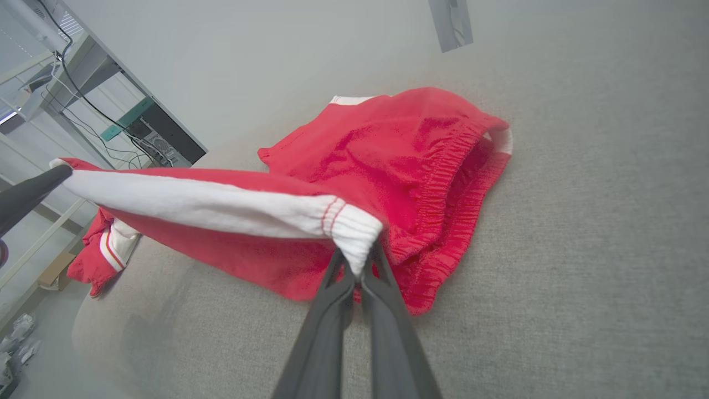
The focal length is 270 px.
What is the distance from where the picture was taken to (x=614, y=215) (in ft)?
0.458

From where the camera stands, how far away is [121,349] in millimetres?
304

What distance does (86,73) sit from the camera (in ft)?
3.374

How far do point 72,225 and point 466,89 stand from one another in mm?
2978

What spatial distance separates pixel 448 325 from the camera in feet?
0.500

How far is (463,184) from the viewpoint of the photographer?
18.4 centimetres

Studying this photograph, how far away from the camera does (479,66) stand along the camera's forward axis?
0.297m

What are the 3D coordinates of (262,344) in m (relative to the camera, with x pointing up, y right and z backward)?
(-0.095, -0.071, -0.210)

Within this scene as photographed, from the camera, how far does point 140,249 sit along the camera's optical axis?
426 mm

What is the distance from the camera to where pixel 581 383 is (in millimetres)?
113

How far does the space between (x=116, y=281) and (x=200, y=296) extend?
239mm

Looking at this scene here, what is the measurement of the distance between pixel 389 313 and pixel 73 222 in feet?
9.861

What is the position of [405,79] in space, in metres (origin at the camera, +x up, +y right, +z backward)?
(0.192, 0.068, -0.363)

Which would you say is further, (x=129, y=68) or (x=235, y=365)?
(x=129, y=68)

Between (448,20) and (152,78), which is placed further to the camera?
(152,78)

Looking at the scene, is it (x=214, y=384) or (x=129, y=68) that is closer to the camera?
(x=214, y=384)

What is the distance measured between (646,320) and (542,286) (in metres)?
0.041

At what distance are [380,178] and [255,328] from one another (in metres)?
0.158

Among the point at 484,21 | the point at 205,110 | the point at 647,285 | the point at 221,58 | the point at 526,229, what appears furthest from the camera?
the point at 205,110

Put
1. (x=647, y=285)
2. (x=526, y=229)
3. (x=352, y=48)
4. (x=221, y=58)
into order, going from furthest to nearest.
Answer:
(x=221, y=58) → (x=352, y=48) → (x=526, y=229) → (x=647, y=285)

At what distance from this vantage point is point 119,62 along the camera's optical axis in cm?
89.5

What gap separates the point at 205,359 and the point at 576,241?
0.935 feet

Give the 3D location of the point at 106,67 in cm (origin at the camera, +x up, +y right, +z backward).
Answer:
(65.0, -103.8, -109.1)
